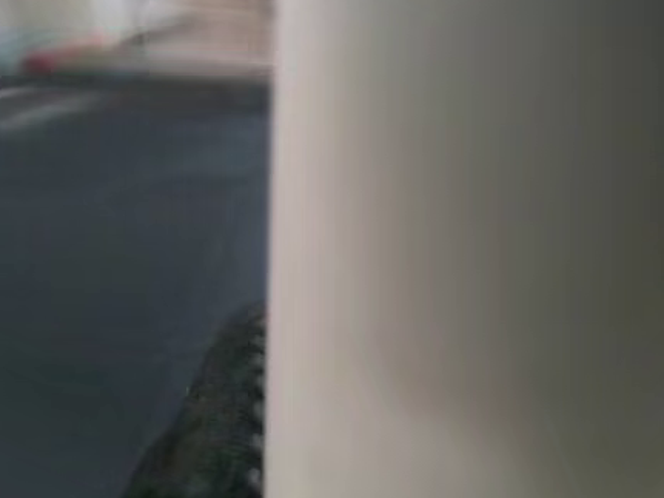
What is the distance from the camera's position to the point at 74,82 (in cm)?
76.4

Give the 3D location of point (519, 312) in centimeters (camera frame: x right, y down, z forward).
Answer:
(1.7, 0.6, 5.4)

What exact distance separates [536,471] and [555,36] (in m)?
0.040

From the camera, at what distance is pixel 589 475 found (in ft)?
0.195

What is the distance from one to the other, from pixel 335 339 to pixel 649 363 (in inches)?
1.15

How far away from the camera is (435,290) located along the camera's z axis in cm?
5.5

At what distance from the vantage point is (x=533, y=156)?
0.049m

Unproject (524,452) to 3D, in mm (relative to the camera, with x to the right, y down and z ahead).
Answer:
(19, 20, 59)

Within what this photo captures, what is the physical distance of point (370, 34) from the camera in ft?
0.169

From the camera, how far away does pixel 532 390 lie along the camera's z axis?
5.6 cm

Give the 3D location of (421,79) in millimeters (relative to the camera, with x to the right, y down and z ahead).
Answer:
(7, -14, 50)

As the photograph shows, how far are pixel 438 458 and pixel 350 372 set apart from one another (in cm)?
1.2

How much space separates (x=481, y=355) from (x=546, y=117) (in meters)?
0.021

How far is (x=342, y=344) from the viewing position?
0.199 ft

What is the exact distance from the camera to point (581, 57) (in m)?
0.047

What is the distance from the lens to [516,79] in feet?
0.158
